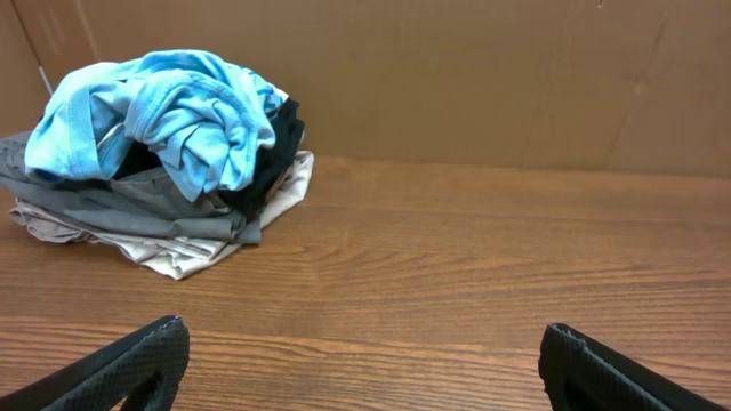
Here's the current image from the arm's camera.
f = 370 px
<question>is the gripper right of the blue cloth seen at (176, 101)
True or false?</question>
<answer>True</answer>
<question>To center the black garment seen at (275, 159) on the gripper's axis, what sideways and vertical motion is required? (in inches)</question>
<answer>The sideways and vertical offset from the gripper's axis to the black garment seen at (275, 159) is 3.9 in left and 2.4 in down.</answer>
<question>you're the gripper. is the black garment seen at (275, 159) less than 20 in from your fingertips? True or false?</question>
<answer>True</answer>
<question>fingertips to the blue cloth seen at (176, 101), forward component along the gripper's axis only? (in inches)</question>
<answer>In the gripper's forward direction, the gap from the tips to the blue cloth seen at (176, 101) measures 10.2 in.</answer>
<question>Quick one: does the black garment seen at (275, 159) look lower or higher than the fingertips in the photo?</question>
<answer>The black garment seen at (275, 159) is higher in the photo.</answer>
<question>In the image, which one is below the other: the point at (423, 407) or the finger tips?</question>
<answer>The point at (423, 407) appears below the finger tips in the image.</answer>
